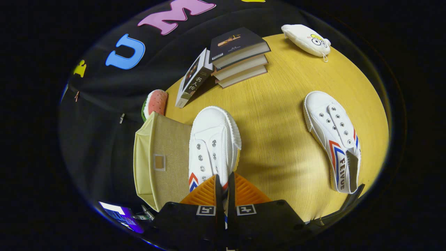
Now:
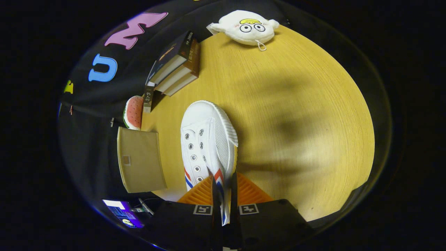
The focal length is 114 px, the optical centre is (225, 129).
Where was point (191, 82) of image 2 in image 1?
[257, 75]
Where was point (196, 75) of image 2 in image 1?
[266, 69]
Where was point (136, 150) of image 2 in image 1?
[174, 149]
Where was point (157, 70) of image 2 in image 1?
[227, 51]
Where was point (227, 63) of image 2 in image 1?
[297, 65]
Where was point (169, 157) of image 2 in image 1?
hidden
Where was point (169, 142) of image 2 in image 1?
hidden
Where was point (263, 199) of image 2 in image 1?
on the gripper
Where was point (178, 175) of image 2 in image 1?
hidden
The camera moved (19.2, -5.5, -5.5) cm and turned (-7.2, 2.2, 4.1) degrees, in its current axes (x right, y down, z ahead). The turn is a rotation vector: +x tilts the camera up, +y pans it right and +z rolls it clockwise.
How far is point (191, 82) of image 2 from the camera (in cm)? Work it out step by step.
Match in image 1: (257, 75)
Lens distortion: too large to triangulate
Estimated depth ≈ 34.7 cm
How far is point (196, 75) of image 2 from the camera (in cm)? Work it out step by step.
Match in image 1: (266, 69)
Lens distortion: too large to triangulate
Estimated depth ≈ 32.4 cm
